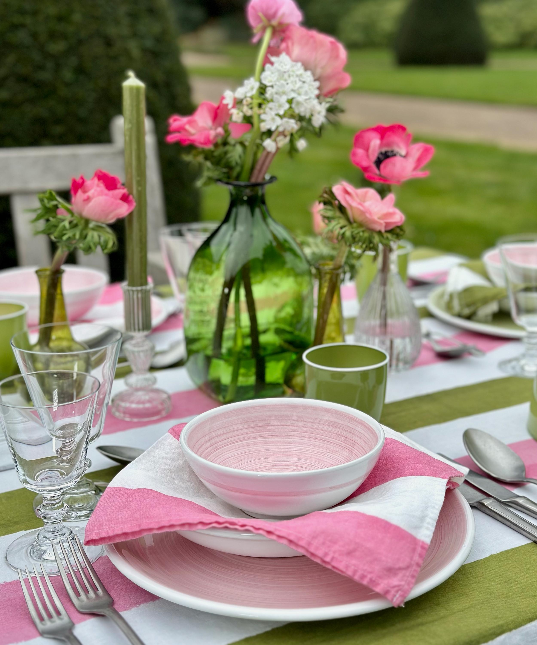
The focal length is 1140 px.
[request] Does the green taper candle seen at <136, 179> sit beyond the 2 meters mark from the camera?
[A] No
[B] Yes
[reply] [A] No
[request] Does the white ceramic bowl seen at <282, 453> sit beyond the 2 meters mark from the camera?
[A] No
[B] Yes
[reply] [A] No
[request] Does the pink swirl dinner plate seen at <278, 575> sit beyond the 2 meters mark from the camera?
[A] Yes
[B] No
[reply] [B] No
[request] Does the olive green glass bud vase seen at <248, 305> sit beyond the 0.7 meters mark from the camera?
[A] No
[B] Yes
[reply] [B] Yes
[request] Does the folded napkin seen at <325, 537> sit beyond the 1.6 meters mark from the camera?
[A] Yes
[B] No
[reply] [B] No
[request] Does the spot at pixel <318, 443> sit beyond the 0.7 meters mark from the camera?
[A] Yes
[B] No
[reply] [A] Yes
